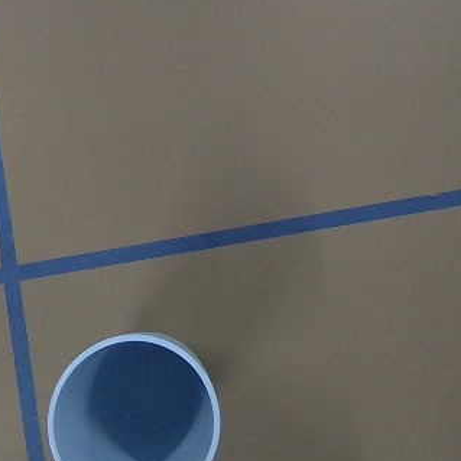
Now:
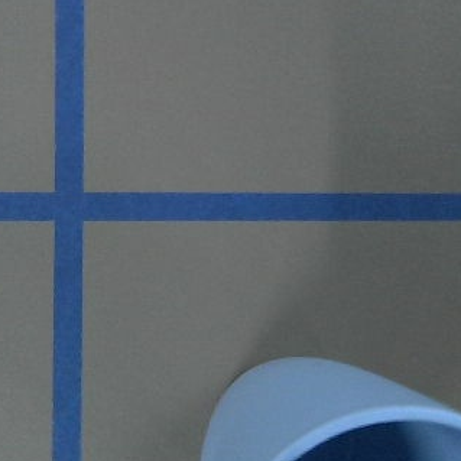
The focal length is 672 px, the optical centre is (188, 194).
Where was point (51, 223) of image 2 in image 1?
[2, 285]
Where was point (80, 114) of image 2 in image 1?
[9, 222]
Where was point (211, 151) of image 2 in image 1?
[84, 229]
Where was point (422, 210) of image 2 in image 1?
[211, 242]
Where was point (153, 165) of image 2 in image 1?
[53, 243]
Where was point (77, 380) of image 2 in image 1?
[29, 372]
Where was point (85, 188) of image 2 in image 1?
[18, 262]
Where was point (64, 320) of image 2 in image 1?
[17, 338]
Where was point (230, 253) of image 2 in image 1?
[104, 285]
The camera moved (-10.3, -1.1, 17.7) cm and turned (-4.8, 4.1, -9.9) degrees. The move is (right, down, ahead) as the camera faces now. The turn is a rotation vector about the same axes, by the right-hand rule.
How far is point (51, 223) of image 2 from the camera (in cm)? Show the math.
Same point in image 1: (2, 285)
Lens distortion: small
Without the rotation = (2, 285) rotated by (4.8, -4.1, 9.9) degrees = (-58, 192)
Parallax in x = -58 - 51 = -109 px
Pixels from centre = -58 - 188 = -246 px
Depth = (focal length × move right - pixels from centre × move ahead) / parallax = (672 × (-10.3) - (-246) × 17.7) / (-109) = (-6921.6 - (-4354.2)) / (-109) = -2567.4 / (-109) = 23.6 cm
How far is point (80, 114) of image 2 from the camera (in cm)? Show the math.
Same point in image 1: (9, 222)
Lens distortion: small
Without the rotation = (9, 222) rotated by (4.8, -4.1, 9.9) degrees = (-41, 130)
Parallax in x = -41 - 80 = -121 px
Pixels from centre = -41 - 188 = -229 px
Depth = (focal length × move right - pixels from centre × move ahead) / parallax = (672 × (-10.3) - (-229) × 17.7) / (-121) = (-6921.6 - (-4053.3)) / (-121) = -2868.3 / (-121) = 23.7 cm
